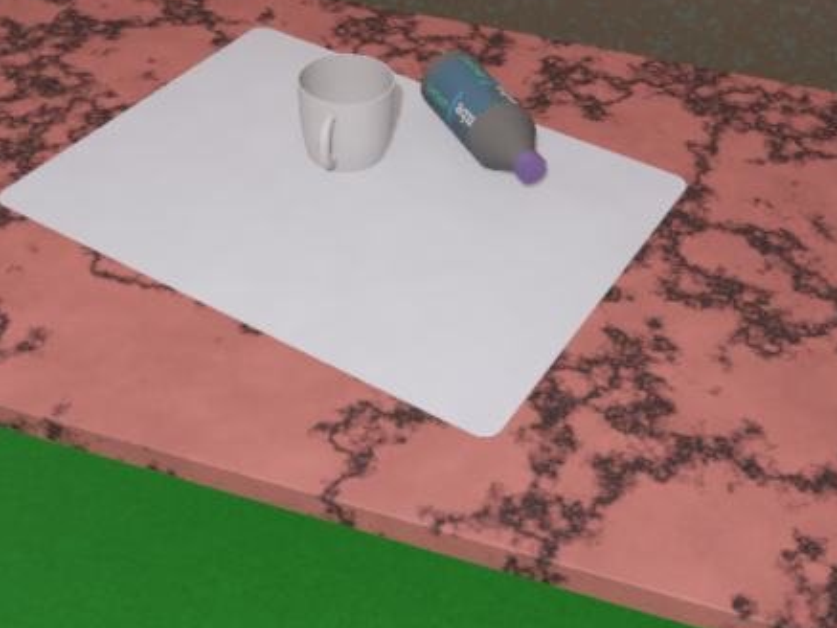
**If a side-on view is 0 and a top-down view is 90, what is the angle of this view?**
around 43 degrees

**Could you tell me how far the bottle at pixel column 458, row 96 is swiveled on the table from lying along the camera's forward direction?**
around 28 degrees

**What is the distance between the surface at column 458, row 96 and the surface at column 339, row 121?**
around 13 centimeters

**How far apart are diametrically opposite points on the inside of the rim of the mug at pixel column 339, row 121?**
around 9 centimeters

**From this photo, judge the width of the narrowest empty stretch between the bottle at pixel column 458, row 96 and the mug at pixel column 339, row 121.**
around 5 centimeters

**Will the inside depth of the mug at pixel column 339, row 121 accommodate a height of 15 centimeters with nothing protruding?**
no

